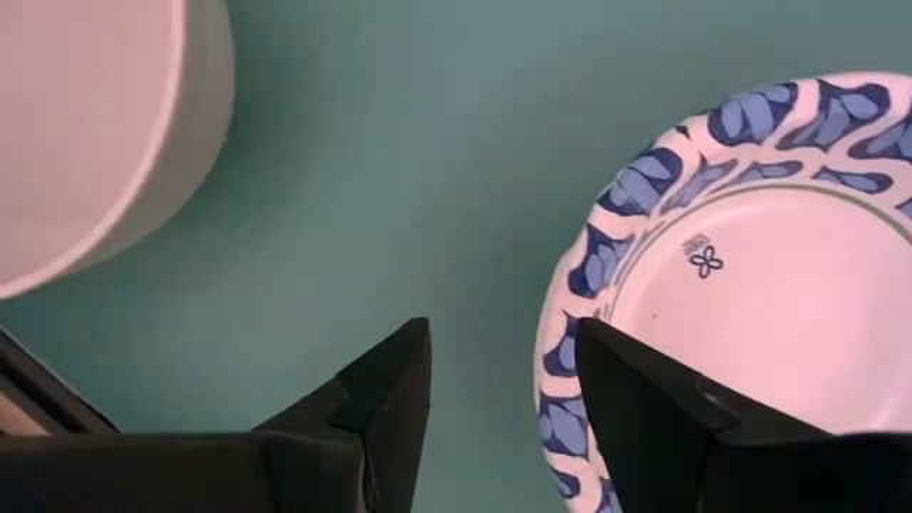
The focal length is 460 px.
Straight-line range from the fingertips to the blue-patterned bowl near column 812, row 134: 12.3 cm.
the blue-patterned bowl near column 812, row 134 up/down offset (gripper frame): Up 4.4 cm.
